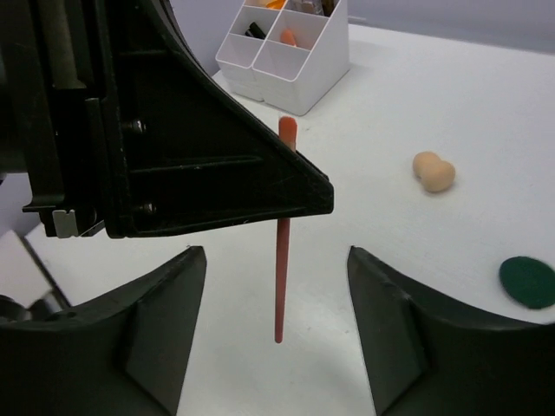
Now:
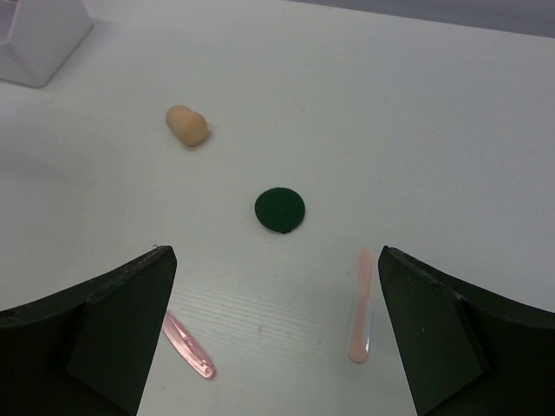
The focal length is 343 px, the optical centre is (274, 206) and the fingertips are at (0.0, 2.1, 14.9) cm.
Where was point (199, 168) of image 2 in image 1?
[439, 215]
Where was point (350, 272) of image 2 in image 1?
out of view
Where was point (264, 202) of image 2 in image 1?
[511, 268]
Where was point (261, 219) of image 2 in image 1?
[505, 285]
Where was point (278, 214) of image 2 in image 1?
[527, 286]
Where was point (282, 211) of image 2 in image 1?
[532, 284]
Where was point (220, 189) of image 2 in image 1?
[459, 241]
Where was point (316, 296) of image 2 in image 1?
out of view
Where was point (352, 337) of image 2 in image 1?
out of view
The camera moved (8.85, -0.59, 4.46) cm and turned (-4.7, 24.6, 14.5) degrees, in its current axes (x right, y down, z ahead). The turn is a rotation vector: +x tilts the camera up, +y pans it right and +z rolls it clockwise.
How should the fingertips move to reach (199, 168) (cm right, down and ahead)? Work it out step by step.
Match in image 1: (439, 215)
Lens distortion: small
Without the rotation = (439, 215) rotated by (4.7, -24.6, -14.5) degrees = (276, 167)
Shift in x = 276 − 199 = 77 px
Pixels from centre = 276 − 274 = 2 px
Depth = (focal length × move right − pixels from centre × move ahead) ÷ shift = (343 × 8.85 − 2 × 4.46) ÷ 77 = (3035.55 − 8.92) ÷ 77 = 3026.63 ÷ 77 = 39.3 cm
Right of the camera = (x − centre x) × depth ÷ focal length = (199 − 274) × 39.3 ÷ 343 = -8.6 cm
Down from the camera = (y − centre y) × depth ÷ focal length = (168 − 206) × 39.3 ÷ 343 = -4.4 cm
Offset = (right, down, depth) − fingertips = (-8.6, -4.4, 39.3) − (0.0, 2.1, 14.9) = (-8.6, -6.5, 24.4) cm
Would closing now pinch that exact spot? no
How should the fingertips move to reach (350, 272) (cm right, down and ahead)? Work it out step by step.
Match in image 1: out of view, so can't triangulate
Estimated depth ≈ 32.5 cm
Right of the camera = (x − centre x) × depth ÷ focal length = (350 − 274) × 32.5 ÷ 343 = 7.2 cm
Down from the camera = (y − centre y) × depth ÷ focal length = (272 − 206) × 32.5 ÷ 343 = 6.3 cm
Offset = (right, down, depth) − fingertips = (7.2, 6.3, 32.5) − (0.0, 2.1, 14.9) = (7.2, 4.2, 17.6) cm
Would closing now pinch that exact spot? no
